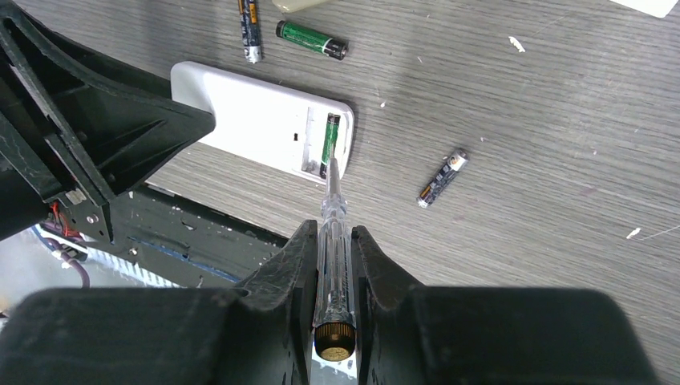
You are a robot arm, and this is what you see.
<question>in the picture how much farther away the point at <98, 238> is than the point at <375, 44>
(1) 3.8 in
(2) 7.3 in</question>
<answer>2</answer>
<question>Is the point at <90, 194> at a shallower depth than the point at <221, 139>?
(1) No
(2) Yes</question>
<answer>2</answer>
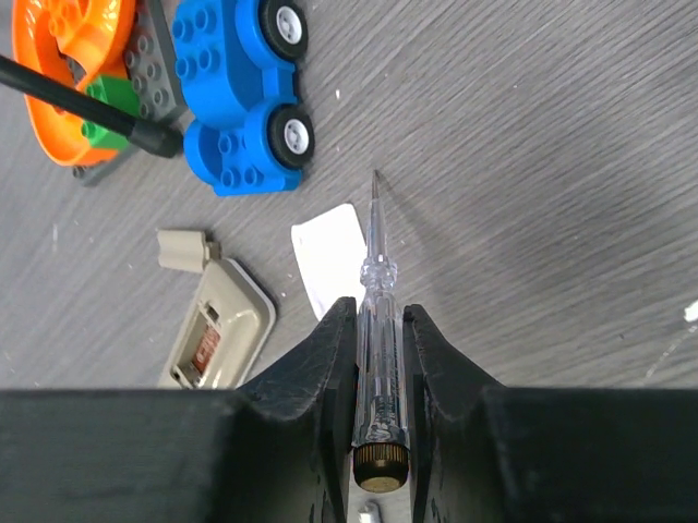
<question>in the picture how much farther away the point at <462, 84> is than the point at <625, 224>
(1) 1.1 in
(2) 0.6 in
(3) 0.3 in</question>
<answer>1</answer>
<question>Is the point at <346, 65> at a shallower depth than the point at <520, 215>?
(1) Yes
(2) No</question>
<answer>2</answer>
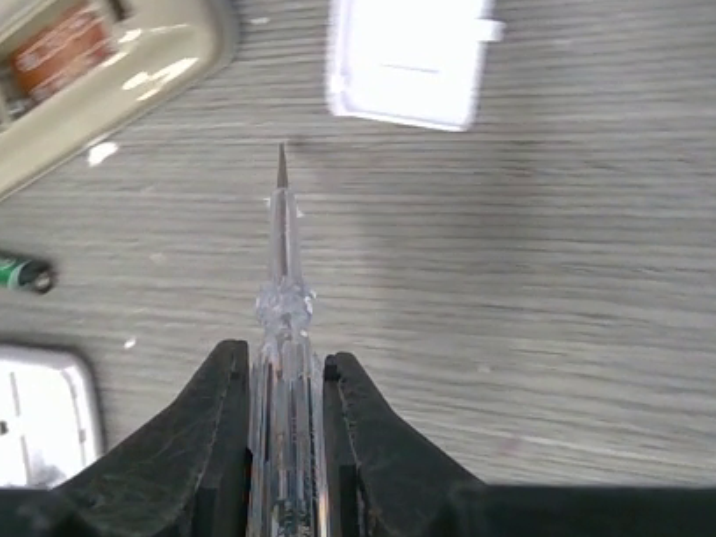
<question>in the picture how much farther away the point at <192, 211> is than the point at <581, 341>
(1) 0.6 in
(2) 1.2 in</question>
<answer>2</answer>
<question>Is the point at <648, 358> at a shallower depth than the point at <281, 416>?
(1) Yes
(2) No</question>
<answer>2</answer>
